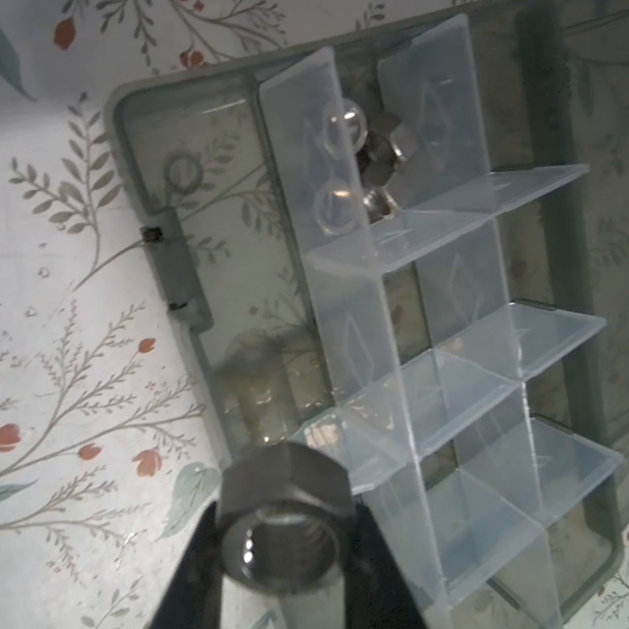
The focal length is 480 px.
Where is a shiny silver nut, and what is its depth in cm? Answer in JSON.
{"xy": [285, 506], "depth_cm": 8.2}
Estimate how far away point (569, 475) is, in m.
0.250
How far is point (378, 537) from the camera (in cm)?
8.2
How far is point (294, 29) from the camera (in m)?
0.210
